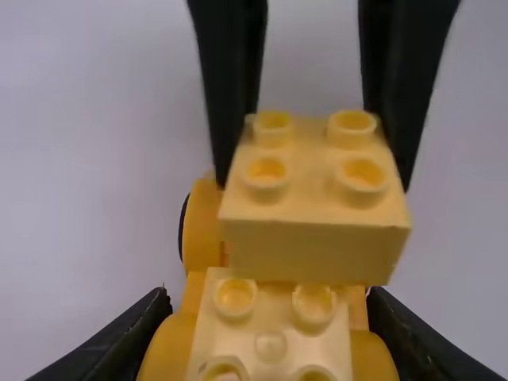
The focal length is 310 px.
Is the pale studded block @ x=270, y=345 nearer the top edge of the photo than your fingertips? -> No.
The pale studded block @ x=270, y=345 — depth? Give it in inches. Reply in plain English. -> The camera is 2.5 in from the pale studded block @ x=270, y=345.
